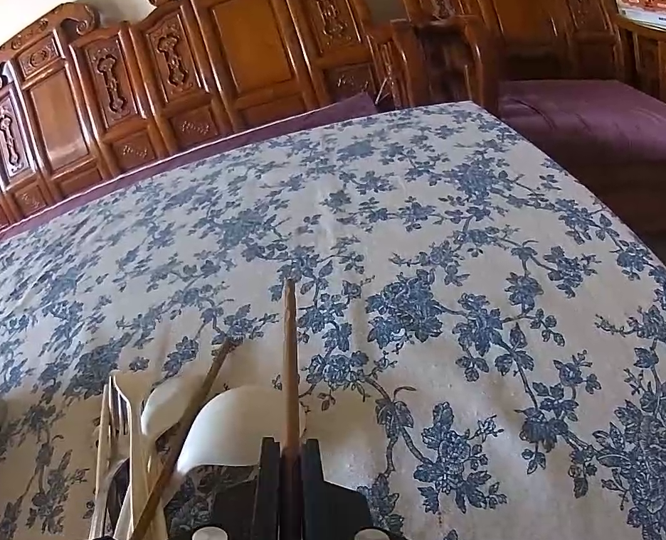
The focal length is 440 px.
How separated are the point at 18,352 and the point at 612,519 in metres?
0.481

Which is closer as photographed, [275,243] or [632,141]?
[275,243]

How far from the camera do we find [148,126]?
1.259 metres

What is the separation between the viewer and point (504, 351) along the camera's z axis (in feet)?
0.740

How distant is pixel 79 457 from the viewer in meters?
0.222

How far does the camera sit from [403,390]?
220 mm

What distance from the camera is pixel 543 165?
406 millimetres

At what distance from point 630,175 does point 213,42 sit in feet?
3.735

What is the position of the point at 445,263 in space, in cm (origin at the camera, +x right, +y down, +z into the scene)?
(7.9, -0.6, 30.3)

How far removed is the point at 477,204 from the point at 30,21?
5.368ft

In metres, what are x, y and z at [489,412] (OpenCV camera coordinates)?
(0.078, 0.066, 0.195)

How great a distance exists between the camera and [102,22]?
1157 millimetres

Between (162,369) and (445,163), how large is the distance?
0.342 m

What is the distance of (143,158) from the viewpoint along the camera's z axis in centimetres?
129.7

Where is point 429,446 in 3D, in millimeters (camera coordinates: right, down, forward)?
(46, 80, 189)

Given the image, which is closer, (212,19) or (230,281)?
(230,281)

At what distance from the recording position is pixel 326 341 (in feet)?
0.863

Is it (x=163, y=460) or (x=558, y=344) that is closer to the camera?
(x=163, y=460)

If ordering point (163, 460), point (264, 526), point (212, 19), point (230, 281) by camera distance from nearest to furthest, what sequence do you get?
1. point (264, 526)
2. point (163, 460)
3. point (230, 281)
4. point (212, 19)

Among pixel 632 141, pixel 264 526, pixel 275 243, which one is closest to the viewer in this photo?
pixel 264 526

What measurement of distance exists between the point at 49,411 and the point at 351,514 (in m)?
0.287

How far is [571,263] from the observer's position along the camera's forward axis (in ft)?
0.897

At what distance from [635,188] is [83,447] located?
3.111ft
